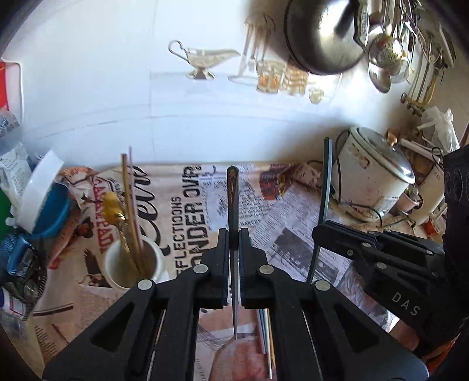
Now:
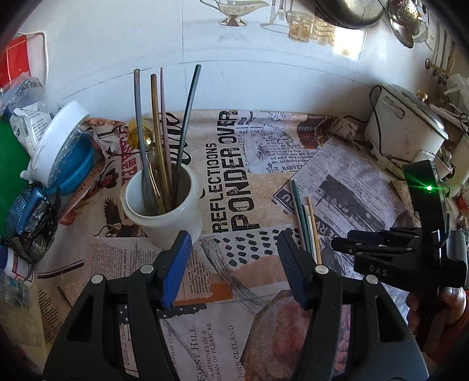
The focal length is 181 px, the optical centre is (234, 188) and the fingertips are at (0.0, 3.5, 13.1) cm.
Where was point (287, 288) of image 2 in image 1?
[241, 332]
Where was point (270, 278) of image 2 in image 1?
[226, 324]
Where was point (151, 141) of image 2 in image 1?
[123, 217]
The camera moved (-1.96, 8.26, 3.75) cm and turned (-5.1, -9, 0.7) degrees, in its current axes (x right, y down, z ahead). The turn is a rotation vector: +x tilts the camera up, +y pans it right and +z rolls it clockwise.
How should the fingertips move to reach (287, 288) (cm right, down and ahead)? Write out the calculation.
Match in image 1: (241, 332)
Lens distortion: too large to triangulate
Depth: about 20.5 cm
Right of the camera: about 7.0 cm
Down from the camera: about 13.2 cm
From the fingertips = (right, down, depth) - fingertips = (7.0, 13.2, 20.5) - (0.0, 3.5, 13.1) = (7.0, 9.7, 7.4) cm
Between the fingers? no
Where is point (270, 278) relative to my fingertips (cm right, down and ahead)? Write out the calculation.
Match in image 1: (226, 324)
Lens distortion: too large to triangulate
Depth: about 21.4 cm
Right of the camera: about 4.7 cm
Down from the camera: about 11.9 cm
From the fingertips = (right, down, depth) - fingertips = (4.7, 11.9, 21.4) - (0.0, 3.5, 13.1) = (4.7, 8.4, 8.3) cm
Between the fingers? no
